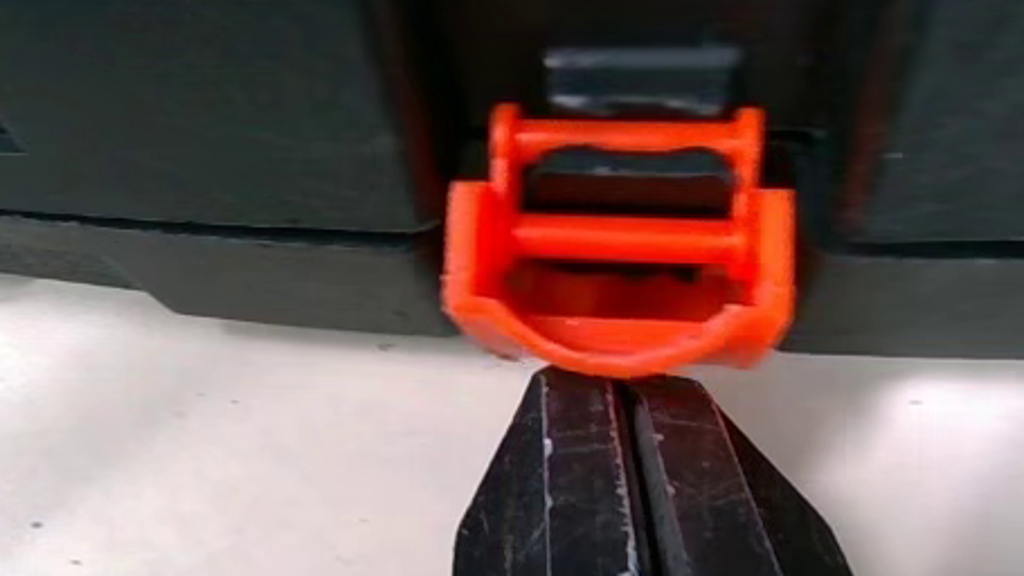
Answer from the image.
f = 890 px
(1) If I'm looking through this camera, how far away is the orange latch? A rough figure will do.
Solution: In this image, the depth of the orange latch is roughly 9 cm.
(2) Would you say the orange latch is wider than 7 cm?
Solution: no
